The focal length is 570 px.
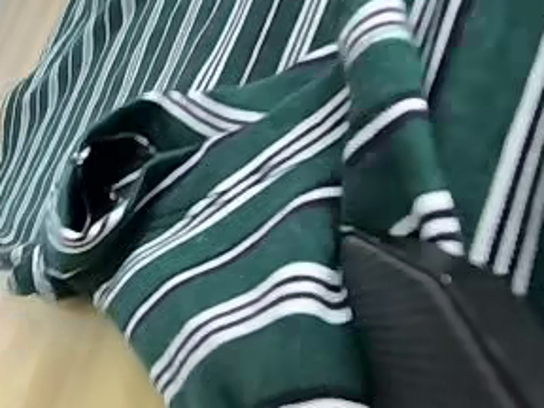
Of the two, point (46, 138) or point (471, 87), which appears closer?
point (471, 87)

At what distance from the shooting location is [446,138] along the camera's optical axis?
0.11m

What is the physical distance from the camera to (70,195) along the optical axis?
175 mm

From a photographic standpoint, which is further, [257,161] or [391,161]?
[257,161]

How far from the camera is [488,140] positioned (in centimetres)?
10.5

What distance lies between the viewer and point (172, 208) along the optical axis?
0.530 ft

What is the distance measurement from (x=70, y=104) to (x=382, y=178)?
0.24 metres

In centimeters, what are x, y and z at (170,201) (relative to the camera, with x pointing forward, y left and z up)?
(16.4, 2.9, 0.1)

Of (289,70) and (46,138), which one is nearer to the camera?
(289,70)

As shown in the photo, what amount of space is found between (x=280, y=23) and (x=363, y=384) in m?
0.11

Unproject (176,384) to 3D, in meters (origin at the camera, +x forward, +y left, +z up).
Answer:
(0.125, 0.021, -0.039)

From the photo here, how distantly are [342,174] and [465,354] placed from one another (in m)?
0.06

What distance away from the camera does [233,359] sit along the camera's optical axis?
0.375 feet

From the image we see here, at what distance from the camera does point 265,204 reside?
134 mm

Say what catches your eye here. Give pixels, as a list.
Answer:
- curled cuff [101, 186]

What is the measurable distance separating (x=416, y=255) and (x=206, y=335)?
2.28 inches

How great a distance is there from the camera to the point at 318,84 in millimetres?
139

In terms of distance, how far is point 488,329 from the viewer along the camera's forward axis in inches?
2.61
